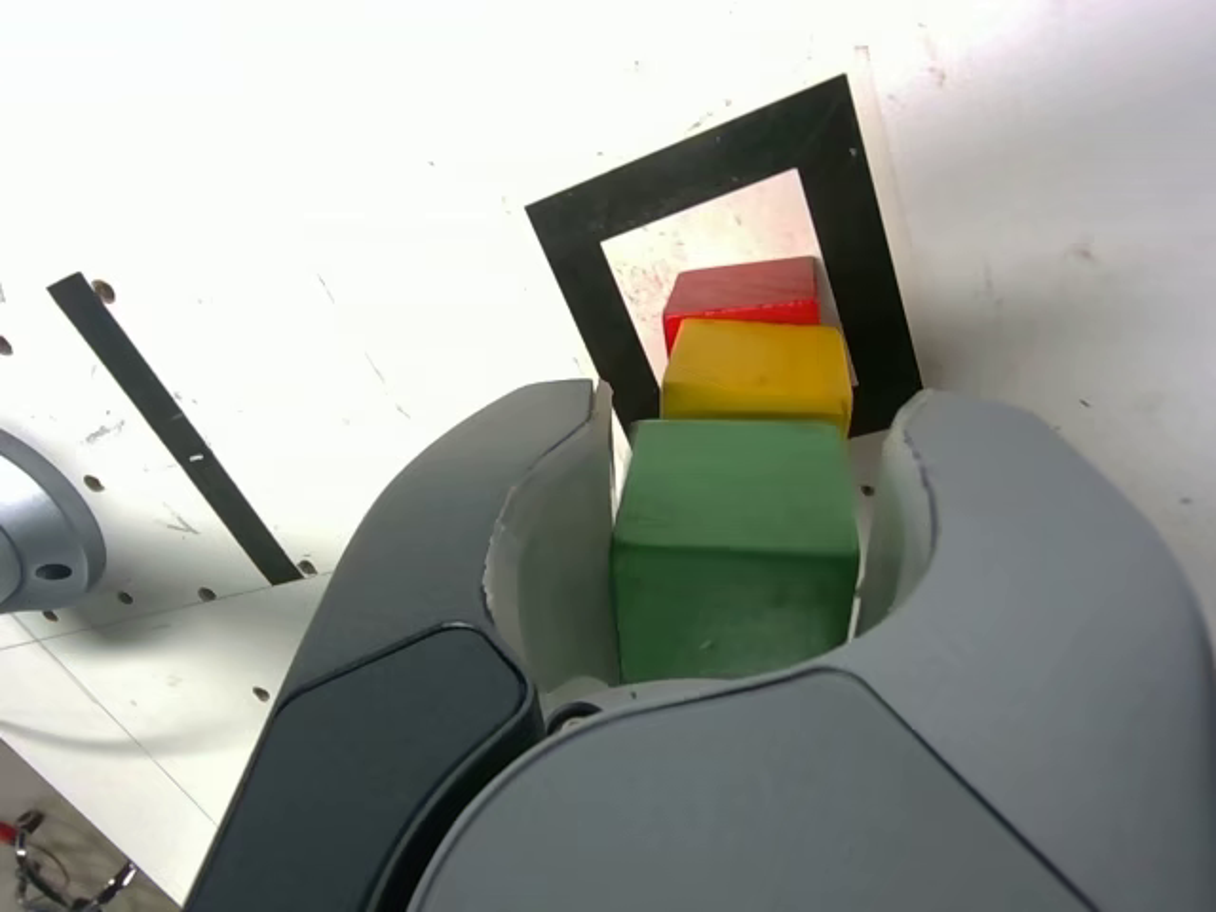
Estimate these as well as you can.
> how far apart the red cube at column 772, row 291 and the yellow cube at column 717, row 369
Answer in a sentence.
From the red cube at column 772, row 291 to the yellow cube at column 717, row 369 it is 41 mm.
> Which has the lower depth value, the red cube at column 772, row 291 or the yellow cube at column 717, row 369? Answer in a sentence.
For the red cube at column 772, row 291 versus the yellow cube at column 717, row 369, closer to the camera is the yellow cube.
